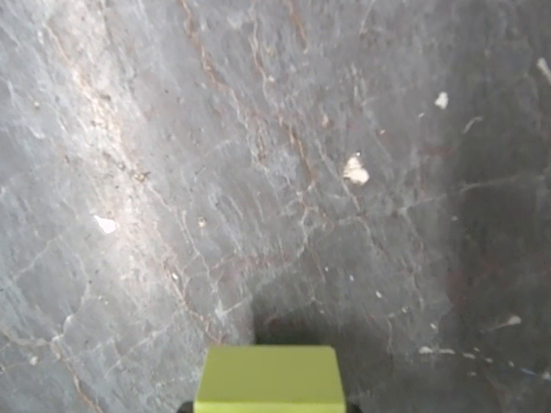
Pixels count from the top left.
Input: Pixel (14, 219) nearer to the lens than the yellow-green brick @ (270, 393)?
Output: No.
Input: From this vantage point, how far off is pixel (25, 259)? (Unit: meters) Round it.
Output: I'd estimate 0.12 m.
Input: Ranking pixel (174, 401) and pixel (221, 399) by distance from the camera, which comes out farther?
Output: It's pixel (174, 401).
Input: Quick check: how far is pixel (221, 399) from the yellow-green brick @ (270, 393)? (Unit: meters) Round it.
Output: Somewhere around 0.01 m.
